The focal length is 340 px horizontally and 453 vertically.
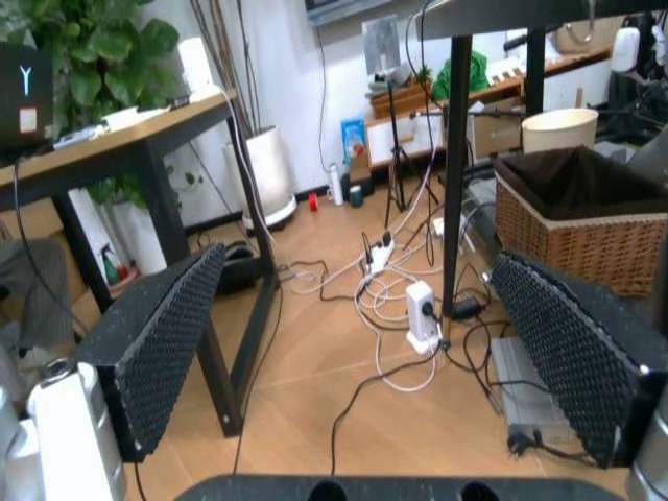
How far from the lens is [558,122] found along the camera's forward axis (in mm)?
1302

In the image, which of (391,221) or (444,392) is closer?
(444,392)

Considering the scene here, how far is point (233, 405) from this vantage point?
3.391ft

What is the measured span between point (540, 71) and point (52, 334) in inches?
95.54

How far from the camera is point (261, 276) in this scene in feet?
5.729

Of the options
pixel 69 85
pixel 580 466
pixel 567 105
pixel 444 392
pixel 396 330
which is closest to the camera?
pixel 580 466

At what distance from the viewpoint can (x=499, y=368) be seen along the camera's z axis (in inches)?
36.85

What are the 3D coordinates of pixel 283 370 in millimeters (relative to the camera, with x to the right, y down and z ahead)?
(-185, 334, 1230)

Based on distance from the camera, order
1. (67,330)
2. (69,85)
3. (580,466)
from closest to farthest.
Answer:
(580,466)
(67,330)
(69,85)

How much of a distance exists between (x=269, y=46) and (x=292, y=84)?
0.794 ft

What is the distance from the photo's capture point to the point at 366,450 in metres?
0.904

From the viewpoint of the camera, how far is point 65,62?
186.8 cm

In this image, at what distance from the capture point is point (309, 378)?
3.819ft

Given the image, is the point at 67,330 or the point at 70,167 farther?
the point at 67,330

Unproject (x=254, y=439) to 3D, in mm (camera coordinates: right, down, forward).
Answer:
(-244, 438, 1021)

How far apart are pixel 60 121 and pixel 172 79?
668 millimetres

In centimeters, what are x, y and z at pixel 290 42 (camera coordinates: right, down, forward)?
(-30.5, -107.5, 236.3)

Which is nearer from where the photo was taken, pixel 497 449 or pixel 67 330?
pixel 497 449

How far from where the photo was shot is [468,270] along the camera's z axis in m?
1.383

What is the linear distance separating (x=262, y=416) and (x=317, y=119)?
1811 mm

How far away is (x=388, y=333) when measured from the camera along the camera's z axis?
1.237m

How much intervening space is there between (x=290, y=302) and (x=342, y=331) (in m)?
0.356

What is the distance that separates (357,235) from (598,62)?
5.538 feet
